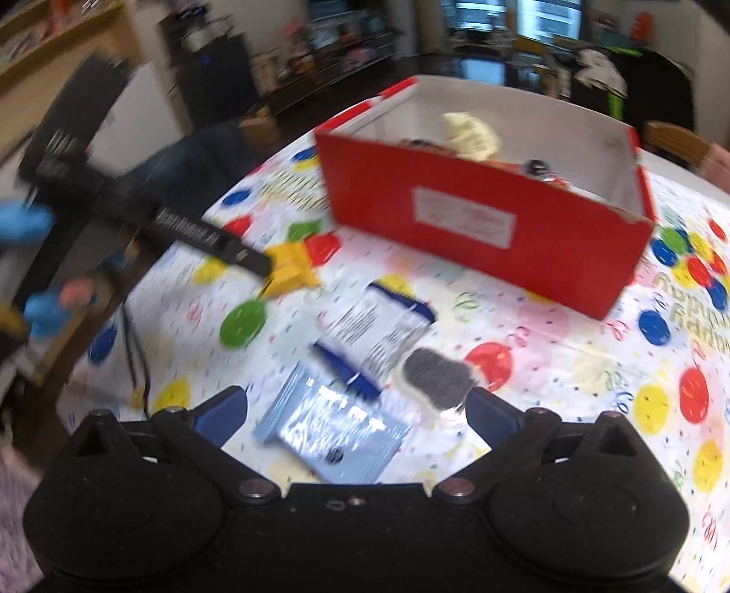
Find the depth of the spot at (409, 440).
0.208 m

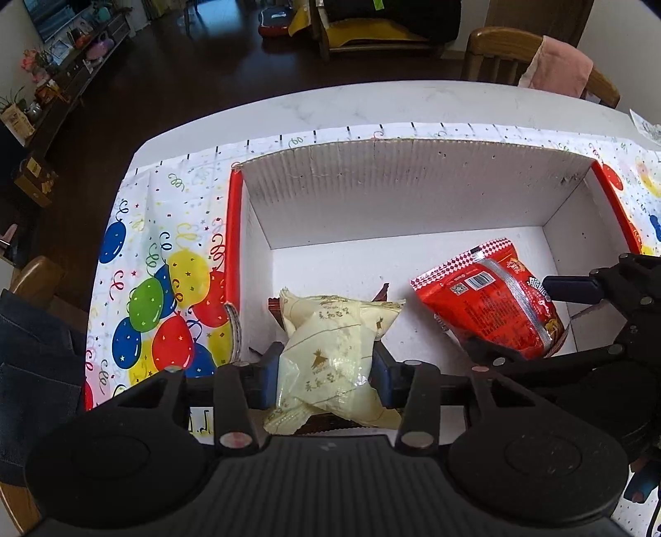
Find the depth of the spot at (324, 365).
0.125 m

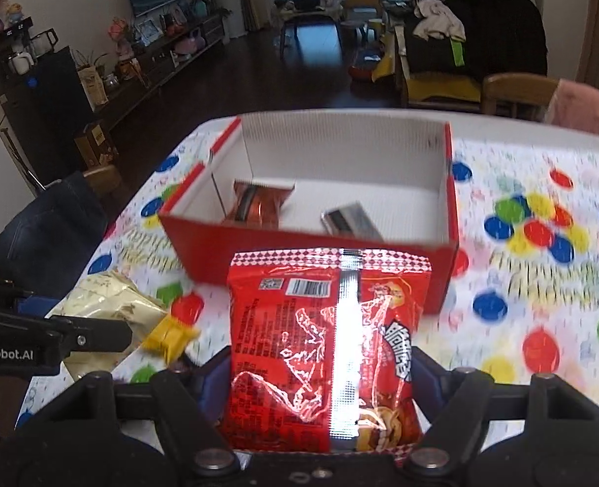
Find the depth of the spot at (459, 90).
1.832 m

